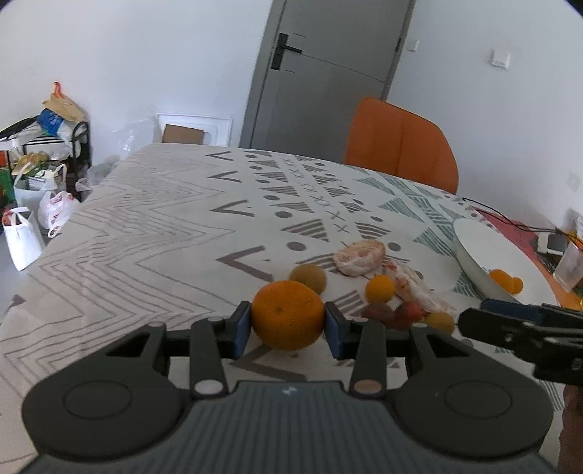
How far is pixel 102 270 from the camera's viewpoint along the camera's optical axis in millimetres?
165

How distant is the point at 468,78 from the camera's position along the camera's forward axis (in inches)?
35.99

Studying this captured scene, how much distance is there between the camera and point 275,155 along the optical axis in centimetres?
45.6

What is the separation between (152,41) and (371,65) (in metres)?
1.341

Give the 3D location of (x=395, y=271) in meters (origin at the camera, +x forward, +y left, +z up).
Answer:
(0.232, -0.096, -0.025)

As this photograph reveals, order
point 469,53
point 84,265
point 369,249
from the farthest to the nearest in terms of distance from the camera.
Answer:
point 469,53 → point 369,249 → point 84,265

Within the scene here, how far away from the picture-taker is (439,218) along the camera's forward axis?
0.413 meters

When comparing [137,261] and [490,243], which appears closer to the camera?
[137,261]

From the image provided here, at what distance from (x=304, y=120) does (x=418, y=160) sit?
0.954 metres

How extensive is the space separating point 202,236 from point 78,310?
0.123 metres

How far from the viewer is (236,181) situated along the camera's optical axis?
0.333 meters

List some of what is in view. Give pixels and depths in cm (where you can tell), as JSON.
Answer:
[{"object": "grey door", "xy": [328, 73], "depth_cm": 140.3}, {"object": "orange chair", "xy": [399, 144], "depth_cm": 79.1}, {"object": "large orange", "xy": [288, 314], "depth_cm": 13.3}, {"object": "brown kiwi", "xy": [308, 278]}, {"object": "rack", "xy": [88, 141], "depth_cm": 125.1}]

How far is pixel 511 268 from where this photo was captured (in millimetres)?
320

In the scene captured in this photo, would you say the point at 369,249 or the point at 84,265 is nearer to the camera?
the point at 84,265

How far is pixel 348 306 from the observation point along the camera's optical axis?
8.12 inches

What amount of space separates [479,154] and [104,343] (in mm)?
1327

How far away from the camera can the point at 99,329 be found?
0.428 ft

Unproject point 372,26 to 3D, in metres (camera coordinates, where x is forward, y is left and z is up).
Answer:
(1.235, -0.522, 1.369)
